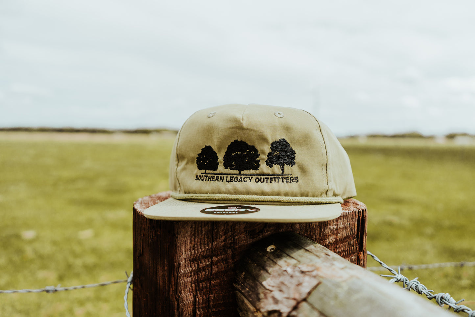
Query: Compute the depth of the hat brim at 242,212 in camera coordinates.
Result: Estimated at 30.6 centimeters.
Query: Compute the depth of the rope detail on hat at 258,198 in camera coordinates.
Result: Estimated at 34.8 centimeters.
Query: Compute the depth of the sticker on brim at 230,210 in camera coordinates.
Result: Estimated at 31.4 centimeters.
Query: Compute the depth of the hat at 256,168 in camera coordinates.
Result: Estimated at 36.0 centimeters.
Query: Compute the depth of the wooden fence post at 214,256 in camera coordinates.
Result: Estimated at 31.1 centimeters.
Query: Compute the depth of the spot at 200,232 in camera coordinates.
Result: Estimated at 31.0 centimeters.
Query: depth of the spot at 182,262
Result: 30.8 centimeters.
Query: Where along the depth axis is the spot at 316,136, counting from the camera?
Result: About 37.3 centimeters.
